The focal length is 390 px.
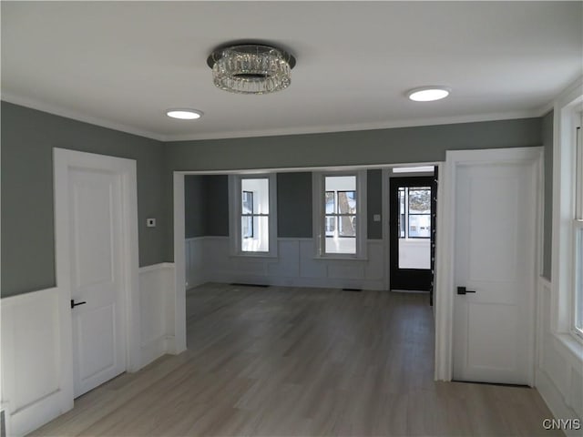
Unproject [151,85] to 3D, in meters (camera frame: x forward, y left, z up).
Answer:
(2.40, 0.86, 0.82)

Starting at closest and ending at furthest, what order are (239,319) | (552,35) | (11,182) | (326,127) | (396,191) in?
1. (552,35)
2. (11,182)
3. (326,127)
4. (239,319)
5. (396,191)

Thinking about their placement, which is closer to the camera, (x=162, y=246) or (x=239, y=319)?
(x=162, y=246)

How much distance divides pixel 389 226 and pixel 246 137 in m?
4.04

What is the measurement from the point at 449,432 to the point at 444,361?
0.85 metres

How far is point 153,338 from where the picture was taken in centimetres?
408

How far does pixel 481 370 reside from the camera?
348 cm

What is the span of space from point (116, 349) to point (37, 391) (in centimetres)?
86

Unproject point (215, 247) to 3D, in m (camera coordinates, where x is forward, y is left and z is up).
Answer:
(8.19, 1.61, -0.61)

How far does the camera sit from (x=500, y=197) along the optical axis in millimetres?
3365

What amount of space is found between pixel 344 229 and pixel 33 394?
5618 mm

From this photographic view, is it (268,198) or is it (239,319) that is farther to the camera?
(268,198)

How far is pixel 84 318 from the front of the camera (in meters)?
3.29

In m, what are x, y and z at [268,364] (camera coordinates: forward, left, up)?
(3.92, 0.23, -1.48)

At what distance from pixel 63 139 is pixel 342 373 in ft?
10.4

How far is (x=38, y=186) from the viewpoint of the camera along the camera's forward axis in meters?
2.81

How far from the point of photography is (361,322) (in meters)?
5.28

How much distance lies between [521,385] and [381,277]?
3862mm

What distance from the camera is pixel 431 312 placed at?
5691 millimetres

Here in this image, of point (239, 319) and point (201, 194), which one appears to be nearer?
point (239, 319)

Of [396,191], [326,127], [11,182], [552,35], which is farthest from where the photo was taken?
[396,191]

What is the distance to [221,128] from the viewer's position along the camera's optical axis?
12.4 feet

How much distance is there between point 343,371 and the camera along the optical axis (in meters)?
3.73
